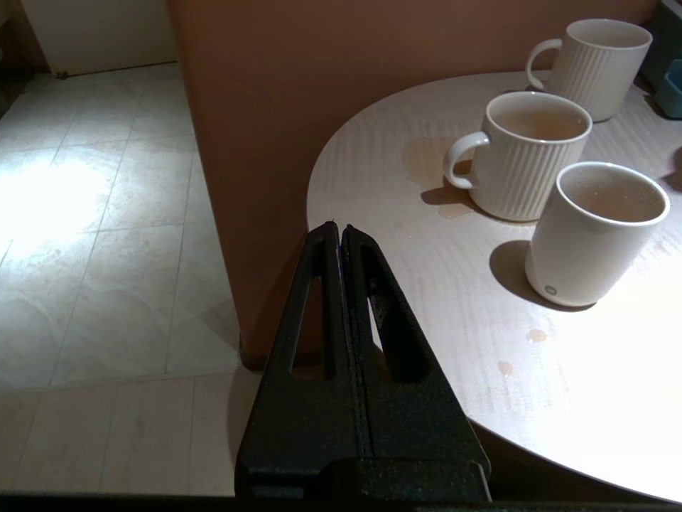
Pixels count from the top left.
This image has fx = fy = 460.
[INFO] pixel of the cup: 594,234
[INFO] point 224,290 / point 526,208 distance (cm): 100
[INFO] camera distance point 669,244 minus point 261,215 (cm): -38
